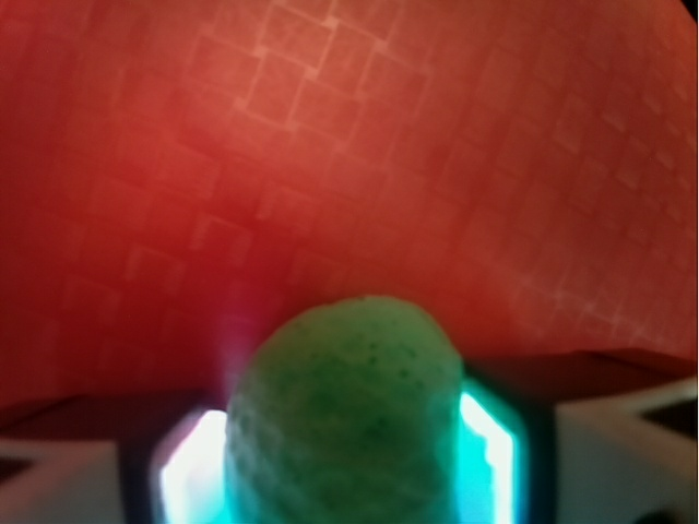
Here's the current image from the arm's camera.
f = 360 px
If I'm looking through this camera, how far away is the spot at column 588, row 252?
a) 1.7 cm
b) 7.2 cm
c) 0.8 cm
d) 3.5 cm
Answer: b
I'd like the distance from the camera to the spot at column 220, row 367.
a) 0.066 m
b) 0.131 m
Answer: a
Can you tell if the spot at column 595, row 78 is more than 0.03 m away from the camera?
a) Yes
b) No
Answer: a
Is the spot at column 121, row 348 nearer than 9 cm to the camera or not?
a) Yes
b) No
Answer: a
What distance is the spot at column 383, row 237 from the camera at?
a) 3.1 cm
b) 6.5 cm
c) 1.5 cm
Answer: b
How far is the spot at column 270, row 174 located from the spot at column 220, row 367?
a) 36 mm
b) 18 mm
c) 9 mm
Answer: a
